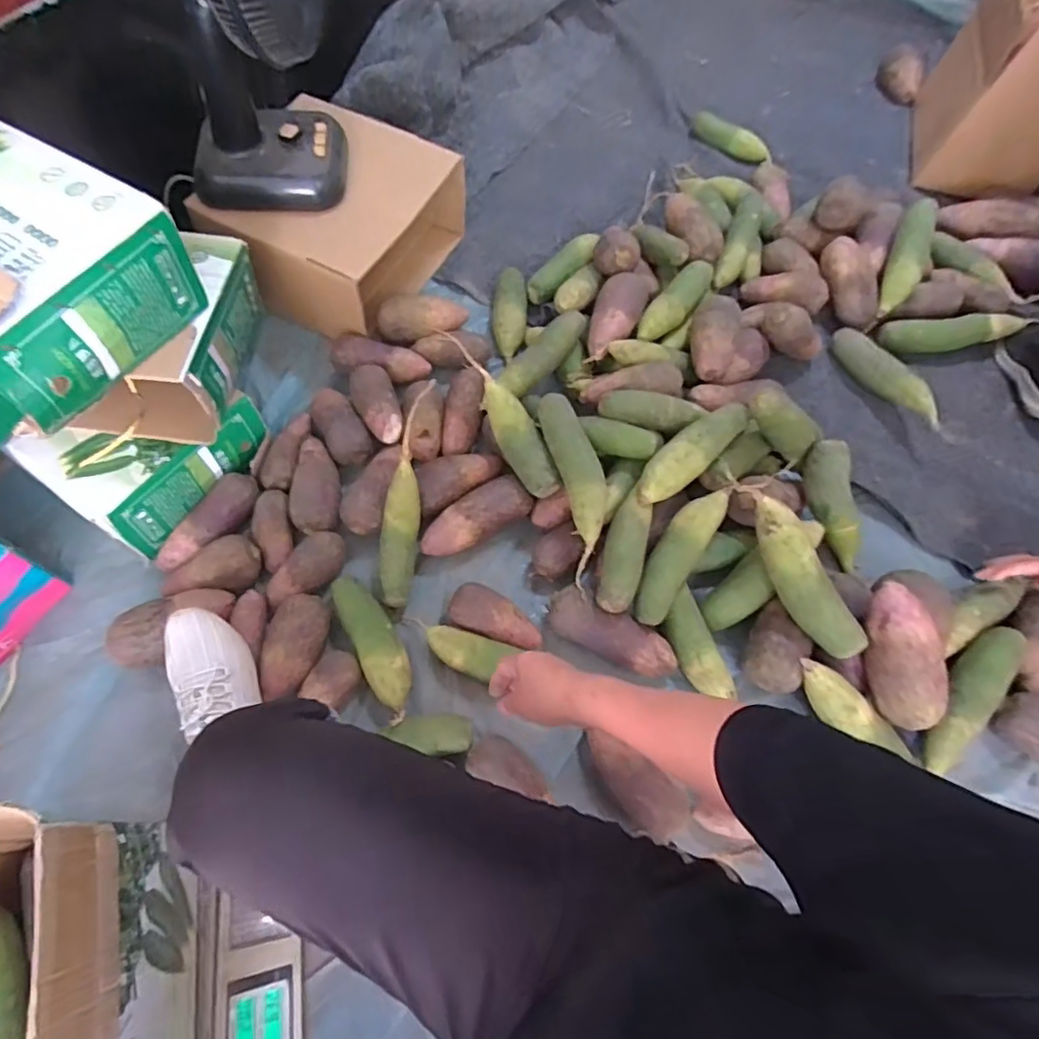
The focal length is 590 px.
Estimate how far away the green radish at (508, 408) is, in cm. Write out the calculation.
Opposite edges: (461, 341), (535, 497)
True size ~ 25.6 cm
Size in the image = sqrt((535 - 461)**2 + (497 - 341)**2) = 173 px
Depth = focal length * true size / size in the image = 590 * 25.6 / 173 = 87.3 cm
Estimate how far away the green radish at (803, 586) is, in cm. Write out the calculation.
Opposite edges: (754, 492), (847, 658)
True size ~ 24.2 cm
Size in the image = sqrt((847 - 754)**2 + (658 - 492)**2) = 190 px
Depth = focal length * true size / size in the image = 590 * 24.2 / 190 = 75.1 cm
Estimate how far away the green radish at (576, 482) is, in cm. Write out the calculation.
Opposite edges: (544, 394), (586, 566)
True size ~ 24.5 cm
Size in the image = sqrt((586 - 544)**2 + (566 - 394)**2) = 177 px
Depth = focal length * true size / size in the image = 590 * 24.5 / 177 = 81.7 cm
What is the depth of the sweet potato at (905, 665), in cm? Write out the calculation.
Opposite edges: (898, 581), (910, 732)
True size ~ 18.1 cm
Size in the image = sqrt((910 - 898)**2 + (732 - 581)**2) = 151 px
Depth = focal length * true size / size in the image = 590 * 18.1 / 151 = 70.7 cm
